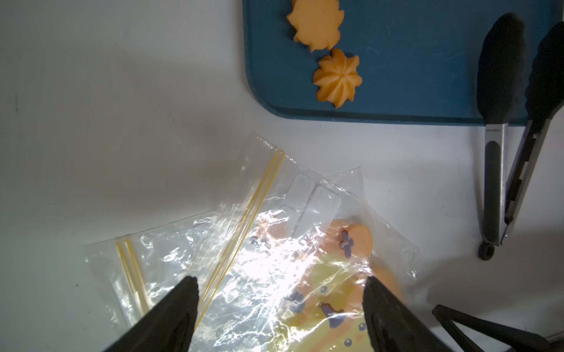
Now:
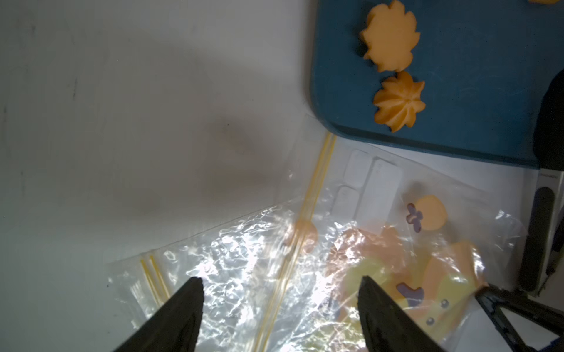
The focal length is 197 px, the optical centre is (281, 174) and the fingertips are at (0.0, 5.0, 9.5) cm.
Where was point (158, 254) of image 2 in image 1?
[134, 239]
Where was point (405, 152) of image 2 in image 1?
[349, 125]
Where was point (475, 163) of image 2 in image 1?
[421, 127]
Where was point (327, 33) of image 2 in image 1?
[257, 21]
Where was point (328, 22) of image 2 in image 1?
[257, 10]
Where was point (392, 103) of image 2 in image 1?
[329, 80]
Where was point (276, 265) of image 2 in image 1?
[247, 253]
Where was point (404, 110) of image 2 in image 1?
[340, 85]
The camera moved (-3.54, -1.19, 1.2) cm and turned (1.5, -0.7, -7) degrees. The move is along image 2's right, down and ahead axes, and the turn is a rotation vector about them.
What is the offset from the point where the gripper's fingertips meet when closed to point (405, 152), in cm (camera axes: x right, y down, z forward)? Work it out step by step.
Match in image 1: (349, 125)
Lens distortion: small
Corrected for the turn = (349, 125) rotated by (-1.5, 0.7, 7) degrees = (356, 139)
Shift in x = 356 − 405 = -49 px
Pixels from centre = 356 − 281 = 75 px
Depth = (focal length × move right − pixels from centre × move ahead) ÷ shift = (197 × (-3.54) − 75 × 1.2) ÷ (-49) = (-697.38 − 90) ÷ (-49) = -787.38 ÷ (-49) = 16.1 cm
Right of the camera = (x − centre x) × depth ÷ focal length = (405 − 281) × 16.1 ÷ 197 = 10.1 cm
Down from the camera = (y − centre y) × depth ÷ focal length = (152 − 174) × 16.1 ÷ 197 = -1.8 cm
Offset = (right, down, depth) − fingertips = (10.1, -1.8, 16.1) − (0.0, 5.0, 9.5) = (10.1, -6.8, 6.6) cm
Is that point where the fingertips would close? no
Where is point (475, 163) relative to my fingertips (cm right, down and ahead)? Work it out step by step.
Match in image 1: (421, 127)
Lens distortion: small
Corrected for the turn = (421, 127) rotated by (-1.5, 0.7, 7) degrees = (428, 150)
Shift in x = 428 − 475 = -47 px
Pixels from centre = 428 − 281 = 147 px
Depth = (focal length × move right − pixels from centre × move ahead) ÷ shift = (197 × (-3.54) − 147 × 1.2) ÷ (-47) = (-697.38 − 176.4) ÷ (-47) = -873.78 ÷ (-47) = 18.6 cm
Right of the camera = (x − centre x) × depth ÷ focal length = (475 − 281) × 18.6 ÷ 197 = 18.3 cm
Down from the camera = (y − centre y) × depth ÷ focal length = (163 − 174) × 18.6 ÷ 197 = -1.0 cm
Offset = (right, down, depth) − fingertips = (18.3, -1.0, 18.6) − (0.0, 5.0, 9.5) = (18.3, -6.0, 9.1) cm
Is that point where the fingertips would close? no
